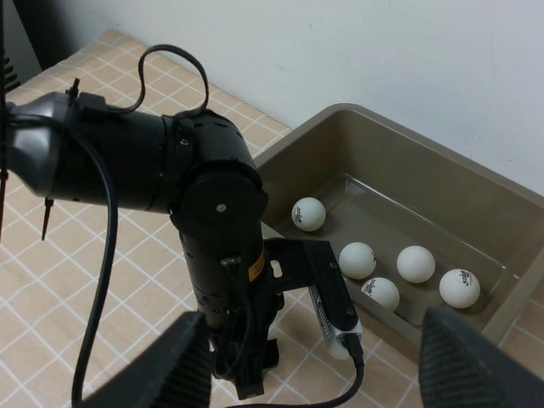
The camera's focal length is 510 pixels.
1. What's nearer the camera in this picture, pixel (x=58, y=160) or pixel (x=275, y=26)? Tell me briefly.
Pixel (x=58, y=160).
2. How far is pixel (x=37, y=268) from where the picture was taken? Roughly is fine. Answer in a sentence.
I'd estimate 59 cm.
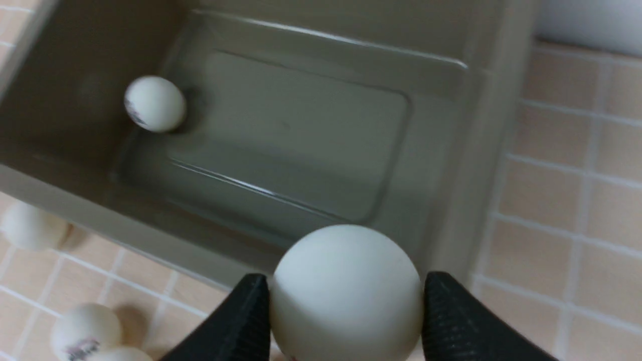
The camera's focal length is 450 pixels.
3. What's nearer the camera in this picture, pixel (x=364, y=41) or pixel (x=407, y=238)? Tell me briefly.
Pixel (x=407, y=238).
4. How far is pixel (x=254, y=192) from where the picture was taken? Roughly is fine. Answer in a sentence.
I'd estimate 31 cm.
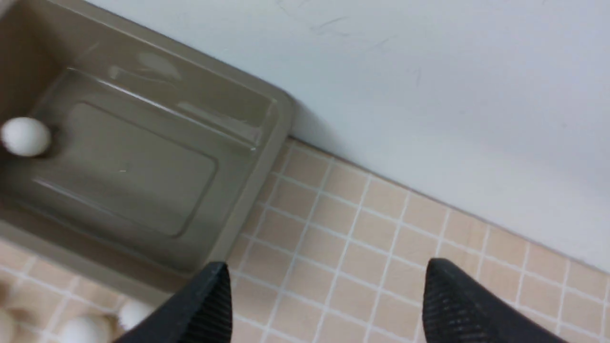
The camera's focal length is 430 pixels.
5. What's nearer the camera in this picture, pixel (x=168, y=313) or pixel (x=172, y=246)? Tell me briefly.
Pixel (x=168, y=313).
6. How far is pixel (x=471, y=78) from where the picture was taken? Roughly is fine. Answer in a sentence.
I'd estimate 30 cm.
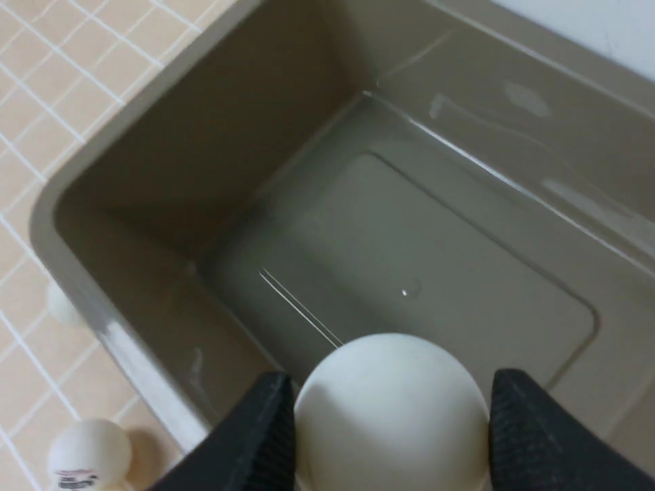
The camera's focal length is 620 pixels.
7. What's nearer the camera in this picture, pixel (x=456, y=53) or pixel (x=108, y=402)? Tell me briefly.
Pixel (x=456, y=53).
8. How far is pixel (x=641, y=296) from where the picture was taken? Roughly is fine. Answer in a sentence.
I'd estimate 29 cm.
